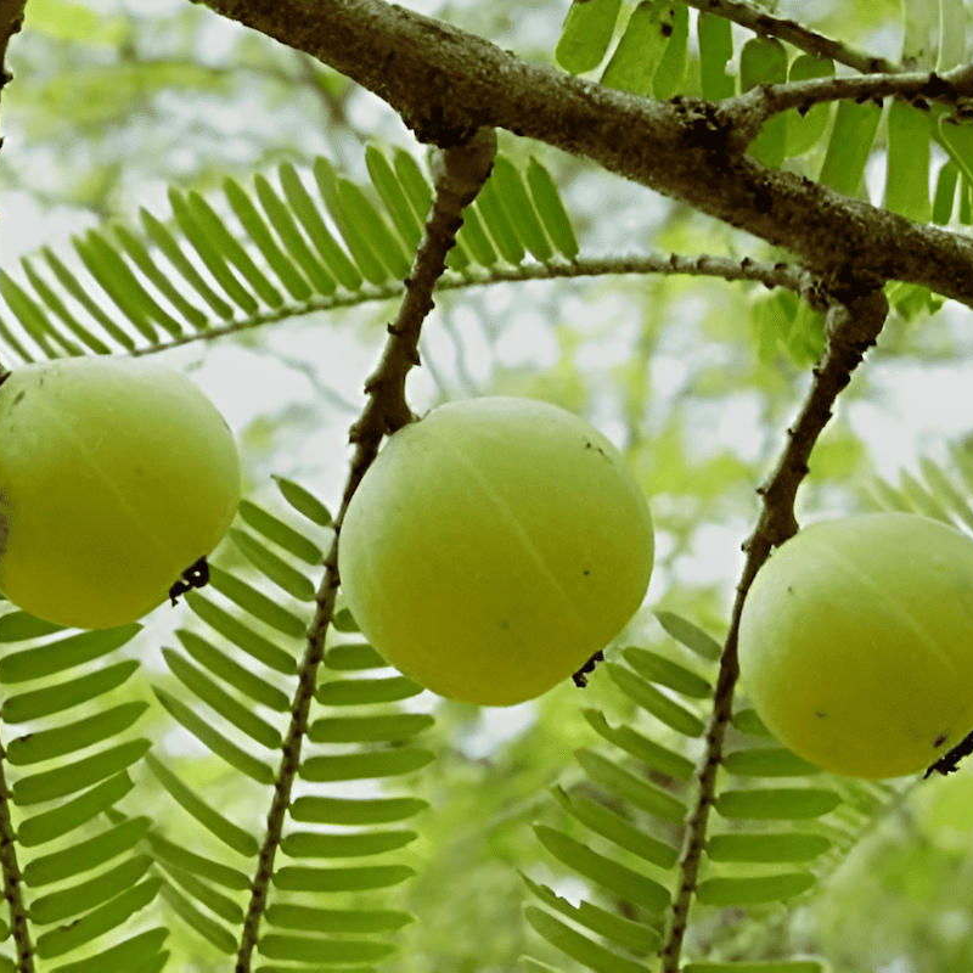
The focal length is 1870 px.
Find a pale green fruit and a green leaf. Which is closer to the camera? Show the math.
Pale green fruit: pixel (496, 549), depth: about 18.0 cm
Green leaf: pixel (61, 652), depth: about 21.4 cm
Depths: 18.0 < 21.4
Closer to the camera: pale green fruit
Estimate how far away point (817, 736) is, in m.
0.189
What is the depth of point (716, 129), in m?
0.187
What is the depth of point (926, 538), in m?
0.193
